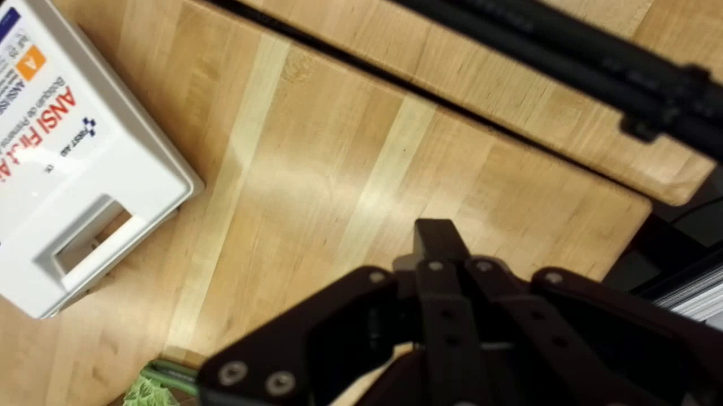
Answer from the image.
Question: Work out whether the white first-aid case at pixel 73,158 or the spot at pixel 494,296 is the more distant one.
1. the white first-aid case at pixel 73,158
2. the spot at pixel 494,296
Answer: 1. the white first-aid case at pixel 73,158

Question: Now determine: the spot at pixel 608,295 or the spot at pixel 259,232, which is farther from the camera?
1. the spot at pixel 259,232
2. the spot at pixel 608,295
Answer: 1. the spot at pixel 259,232

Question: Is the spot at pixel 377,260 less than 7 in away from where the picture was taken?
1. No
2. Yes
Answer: 1. No

